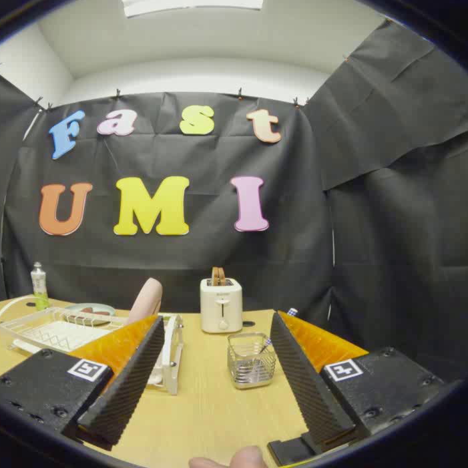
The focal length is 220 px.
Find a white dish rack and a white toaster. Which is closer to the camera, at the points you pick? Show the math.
White dish rack: at (54, 330), depth ≈ 39.9 cm
White toaster: at (221, 305), depth ≈ 58.7 cm
Comparison: 39.9 < 58.7
Closer to the camera: white dish rack
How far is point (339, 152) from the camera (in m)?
0.881
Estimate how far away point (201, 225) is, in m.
0.985
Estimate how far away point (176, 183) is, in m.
0.997
